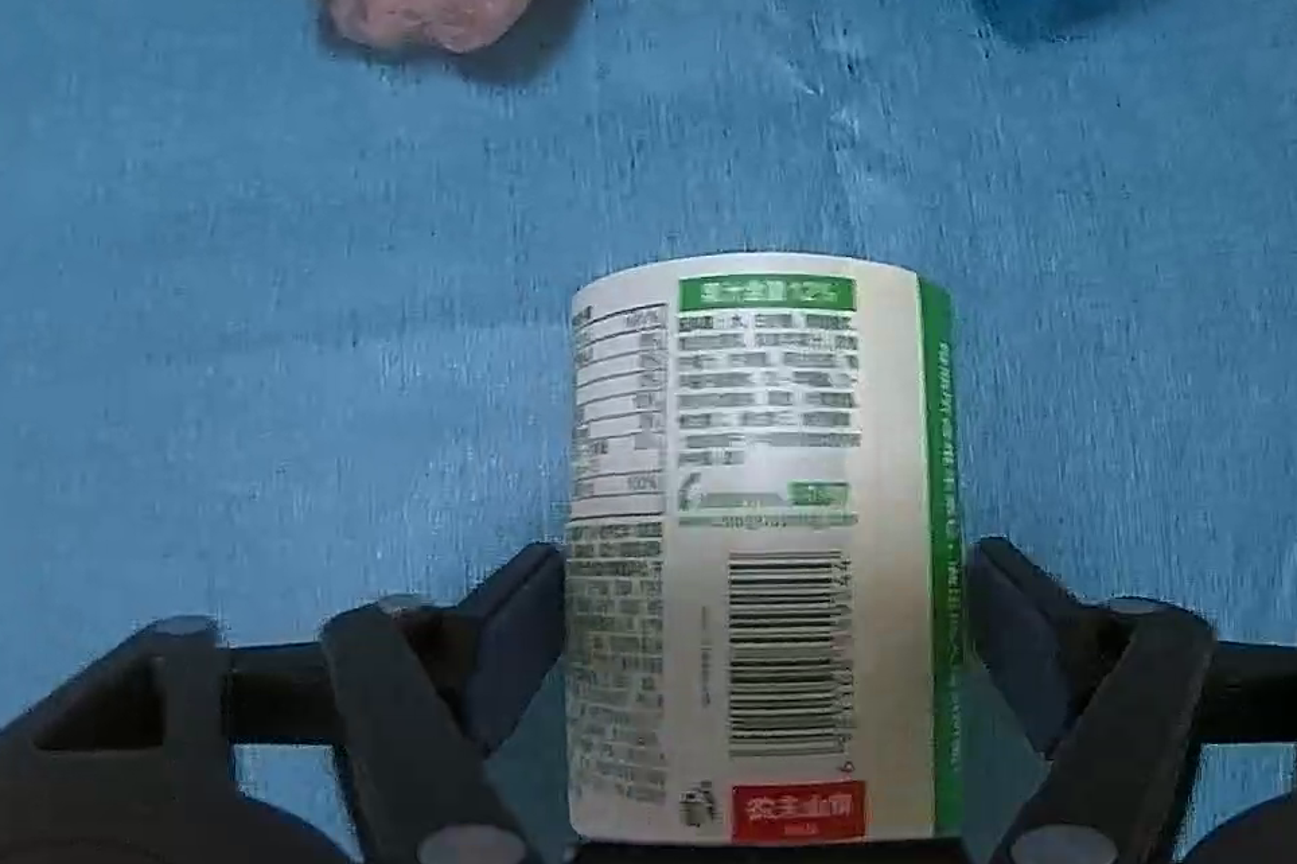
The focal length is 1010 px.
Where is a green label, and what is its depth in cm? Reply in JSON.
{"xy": [701, 292], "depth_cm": 13.4}
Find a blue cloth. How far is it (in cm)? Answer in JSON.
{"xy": [230, 292], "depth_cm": 18.3}
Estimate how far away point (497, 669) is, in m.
0.115
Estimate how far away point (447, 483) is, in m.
0.181
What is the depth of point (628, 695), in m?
0.126
